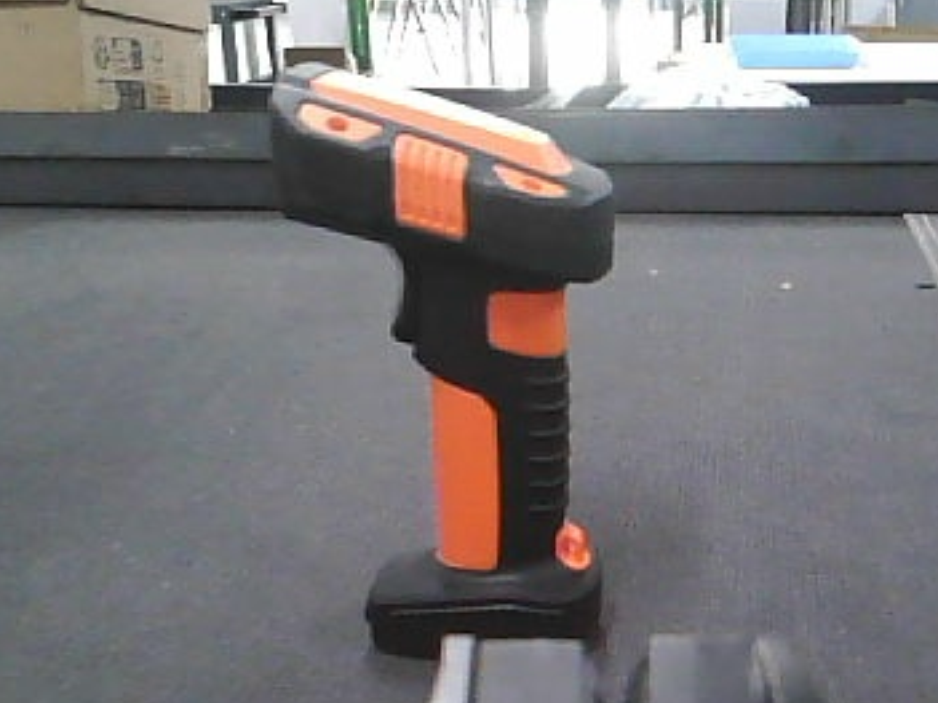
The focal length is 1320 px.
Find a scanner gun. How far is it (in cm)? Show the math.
Location: (469, 354)
Edge pixels: (442, 100), (442, 645)
Span in pixels = 645 - 100 = 545 px
Actual span ≈ 17.3 cm
Distance = focal length × actual span / span in pixels = 1320 × 17.3 / 545 = 41.9 cm
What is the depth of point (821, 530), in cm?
52.7
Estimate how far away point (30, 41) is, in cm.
109.4
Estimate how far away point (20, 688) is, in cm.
42.7
